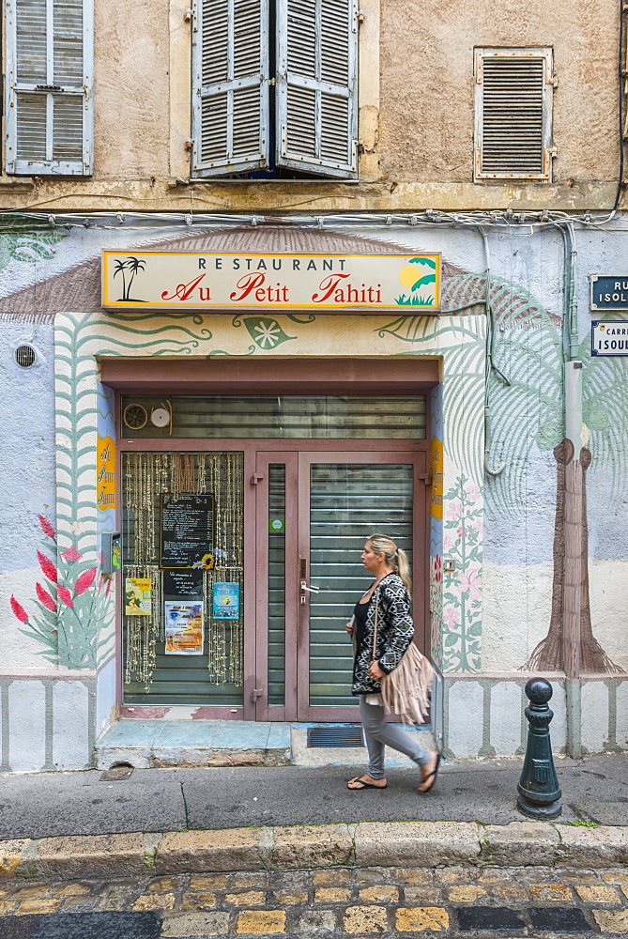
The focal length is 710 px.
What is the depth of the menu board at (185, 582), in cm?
616.8
